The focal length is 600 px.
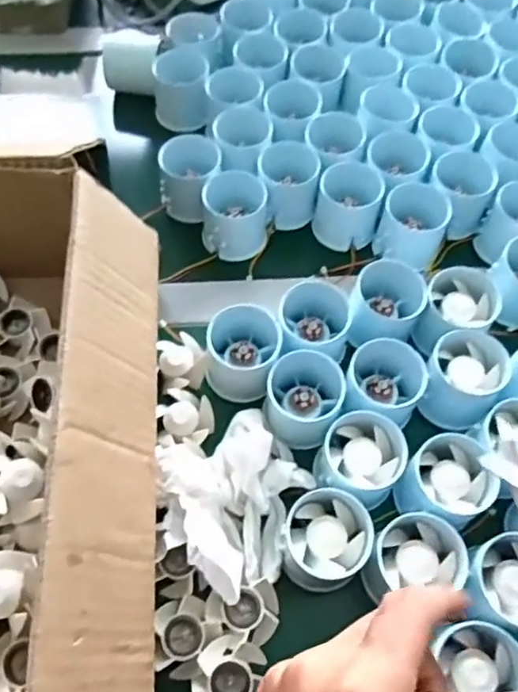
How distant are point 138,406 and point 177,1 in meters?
0.495

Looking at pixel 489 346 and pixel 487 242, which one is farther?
pixel 487 242

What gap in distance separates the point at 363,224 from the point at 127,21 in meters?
0.394

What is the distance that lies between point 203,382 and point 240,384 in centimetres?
3.3

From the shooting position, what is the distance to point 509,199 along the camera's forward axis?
0.517 meters

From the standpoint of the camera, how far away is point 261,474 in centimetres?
39.3

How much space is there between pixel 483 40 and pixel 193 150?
0.314 m

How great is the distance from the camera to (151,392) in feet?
1.268

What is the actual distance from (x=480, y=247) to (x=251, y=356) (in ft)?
0.755

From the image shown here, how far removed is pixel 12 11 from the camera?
0.638m

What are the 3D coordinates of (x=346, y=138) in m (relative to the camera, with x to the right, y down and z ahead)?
(0.077, -0.182, 0.535)

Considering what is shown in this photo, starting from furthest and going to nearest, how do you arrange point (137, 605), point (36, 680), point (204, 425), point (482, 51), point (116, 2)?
point (116, 2), point (482, 51), point (204, 425), point (137, 605), point (36, 680)

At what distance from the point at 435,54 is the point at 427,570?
0.478m

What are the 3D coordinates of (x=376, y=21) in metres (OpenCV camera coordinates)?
(0.117, -0.323, 0.607)

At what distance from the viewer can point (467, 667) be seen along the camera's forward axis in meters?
0.329

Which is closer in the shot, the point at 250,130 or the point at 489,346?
the point at 489,346

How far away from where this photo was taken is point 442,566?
0.357 metres

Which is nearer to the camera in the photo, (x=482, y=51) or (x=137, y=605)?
(x=137, y=605)

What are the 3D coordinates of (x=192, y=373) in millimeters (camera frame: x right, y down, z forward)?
(-49, 21, 446)

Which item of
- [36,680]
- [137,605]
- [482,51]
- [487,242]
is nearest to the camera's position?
[36,680]

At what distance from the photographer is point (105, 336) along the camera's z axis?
0.359 metres

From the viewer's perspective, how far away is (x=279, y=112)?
558 millimetres

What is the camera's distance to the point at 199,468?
38.4 cm
